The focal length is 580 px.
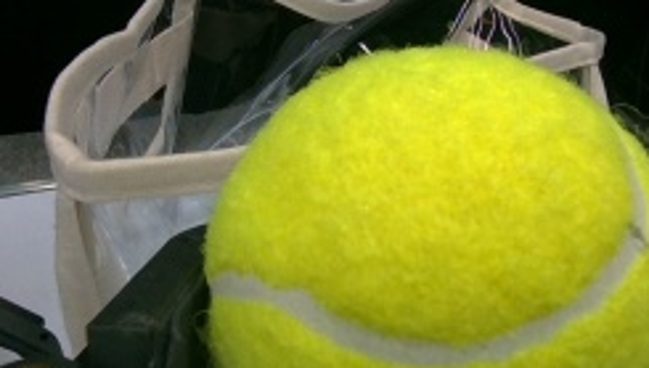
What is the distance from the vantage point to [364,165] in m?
0.06

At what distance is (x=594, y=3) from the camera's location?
1.40 m

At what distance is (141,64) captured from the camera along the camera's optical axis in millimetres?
261

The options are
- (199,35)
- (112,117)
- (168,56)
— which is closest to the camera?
(112,117)

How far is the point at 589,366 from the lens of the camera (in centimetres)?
5.7

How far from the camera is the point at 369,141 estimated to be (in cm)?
6.3

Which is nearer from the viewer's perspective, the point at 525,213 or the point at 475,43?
the point at 525,213

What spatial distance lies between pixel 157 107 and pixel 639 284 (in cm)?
26.7

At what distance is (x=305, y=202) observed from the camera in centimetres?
6.4

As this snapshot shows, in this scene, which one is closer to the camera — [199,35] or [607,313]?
[607,313]

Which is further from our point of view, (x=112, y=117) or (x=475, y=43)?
(x=475, y=43)

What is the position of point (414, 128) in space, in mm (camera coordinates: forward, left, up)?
(63, -10, 6)

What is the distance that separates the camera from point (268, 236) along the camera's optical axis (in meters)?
0.07

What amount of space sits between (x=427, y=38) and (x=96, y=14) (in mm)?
944

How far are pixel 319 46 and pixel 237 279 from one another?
24.5 cm

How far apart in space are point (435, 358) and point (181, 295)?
0.04 meters

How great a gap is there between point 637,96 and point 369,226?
171.1cm

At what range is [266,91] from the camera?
328 mm

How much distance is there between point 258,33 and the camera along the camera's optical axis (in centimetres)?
32.3

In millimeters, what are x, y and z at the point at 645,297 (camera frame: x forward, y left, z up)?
(59, -35, -12)

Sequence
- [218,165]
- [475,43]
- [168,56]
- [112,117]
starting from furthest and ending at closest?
[475,43], [168,56], [112,117], [218,165]

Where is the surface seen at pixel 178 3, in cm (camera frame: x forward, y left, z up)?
(27.6, 6.6, 8.2)

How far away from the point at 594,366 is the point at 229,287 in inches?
1.67
